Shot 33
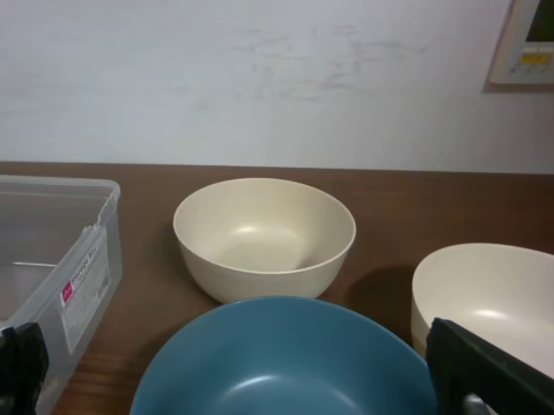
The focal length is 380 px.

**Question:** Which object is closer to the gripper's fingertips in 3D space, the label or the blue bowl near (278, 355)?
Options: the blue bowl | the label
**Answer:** the blue bowl

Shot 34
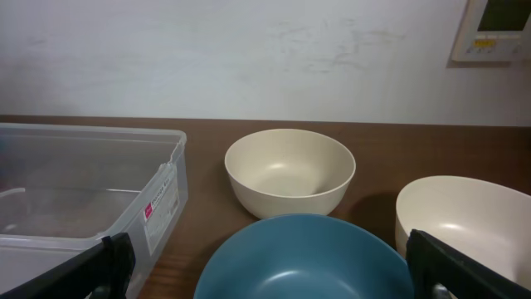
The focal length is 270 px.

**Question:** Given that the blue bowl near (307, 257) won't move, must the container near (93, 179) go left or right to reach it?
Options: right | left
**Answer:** right

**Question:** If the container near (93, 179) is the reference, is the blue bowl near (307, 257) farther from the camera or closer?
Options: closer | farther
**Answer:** closer

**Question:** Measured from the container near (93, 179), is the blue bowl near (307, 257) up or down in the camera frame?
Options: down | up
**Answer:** down

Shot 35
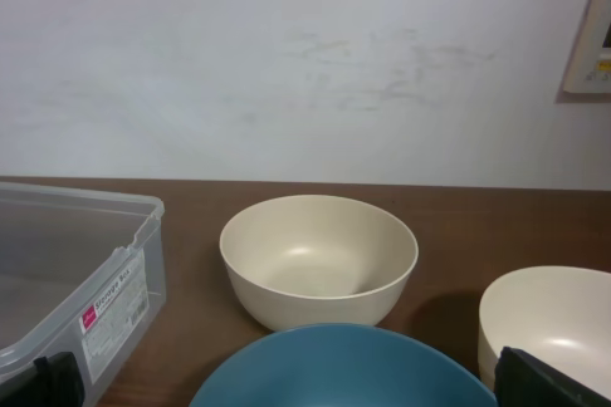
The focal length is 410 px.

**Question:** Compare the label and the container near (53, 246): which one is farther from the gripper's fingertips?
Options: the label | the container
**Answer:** the container

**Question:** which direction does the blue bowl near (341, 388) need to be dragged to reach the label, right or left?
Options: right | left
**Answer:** left

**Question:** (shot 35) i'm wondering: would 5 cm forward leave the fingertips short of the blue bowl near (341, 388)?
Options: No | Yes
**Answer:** Yes

